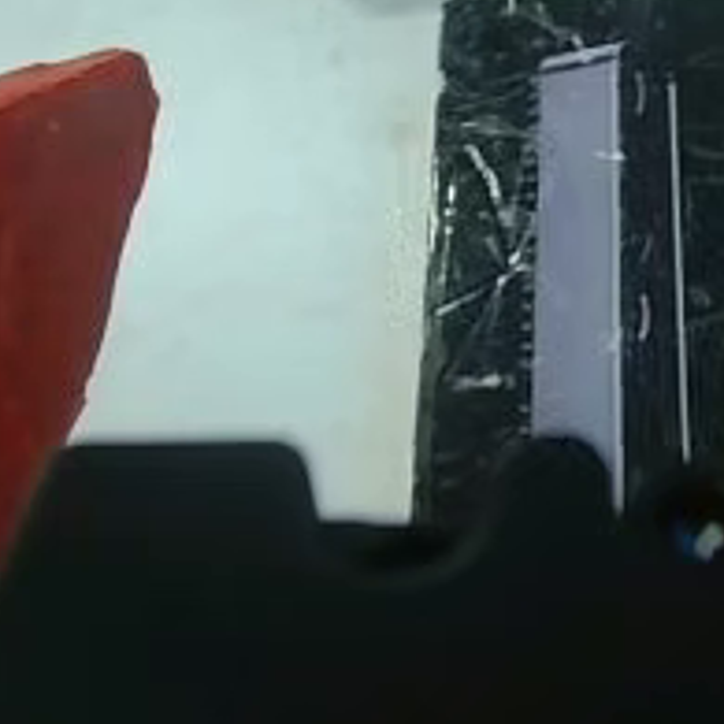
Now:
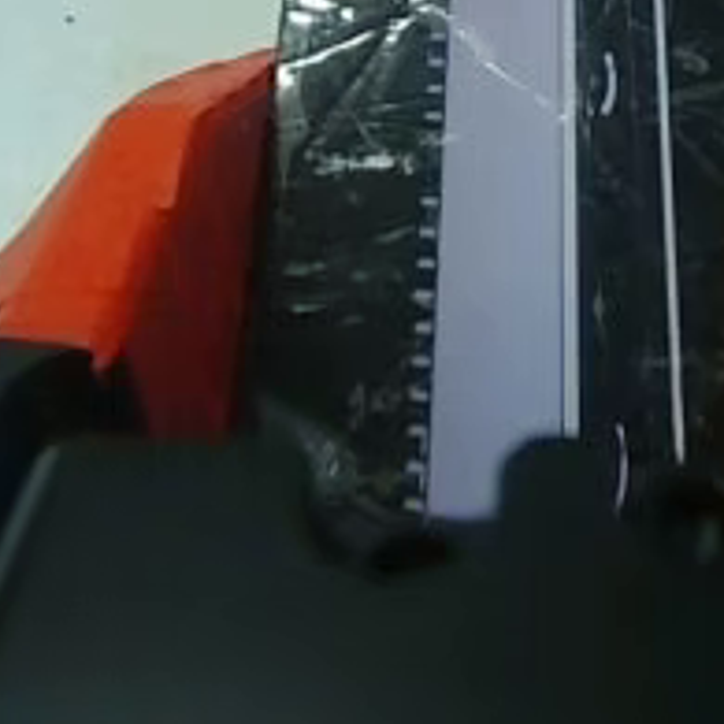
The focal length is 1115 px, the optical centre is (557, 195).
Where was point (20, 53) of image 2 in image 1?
out of view
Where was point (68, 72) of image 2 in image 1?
out of view
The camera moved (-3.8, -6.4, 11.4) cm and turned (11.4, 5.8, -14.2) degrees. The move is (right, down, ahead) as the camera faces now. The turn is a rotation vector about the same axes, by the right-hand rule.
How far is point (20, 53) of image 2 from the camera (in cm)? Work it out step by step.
Match in image 1: out of view, so can't triangulate
Estimated depth ≈ 14.4 cm
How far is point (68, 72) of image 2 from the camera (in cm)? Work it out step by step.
Match in image 1: out of view, so can't triangulate
Estimated depth ≈ 14.3 cm
